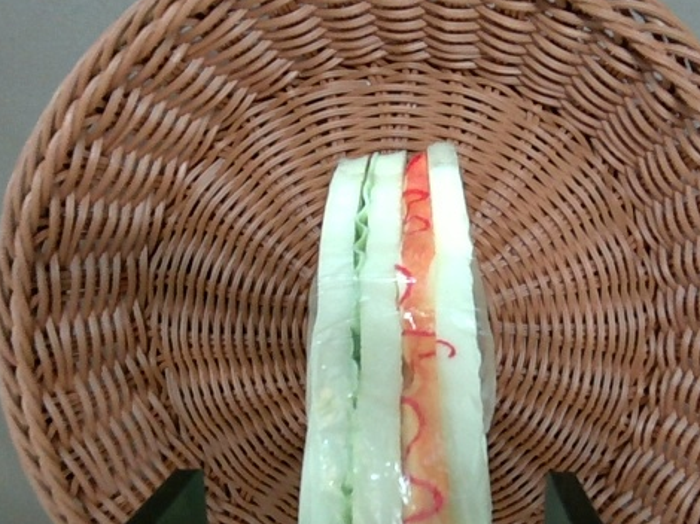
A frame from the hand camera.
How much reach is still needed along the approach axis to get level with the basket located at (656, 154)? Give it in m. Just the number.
0.068
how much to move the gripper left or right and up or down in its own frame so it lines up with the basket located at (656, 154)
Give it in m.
right 0.100, then up 0.096
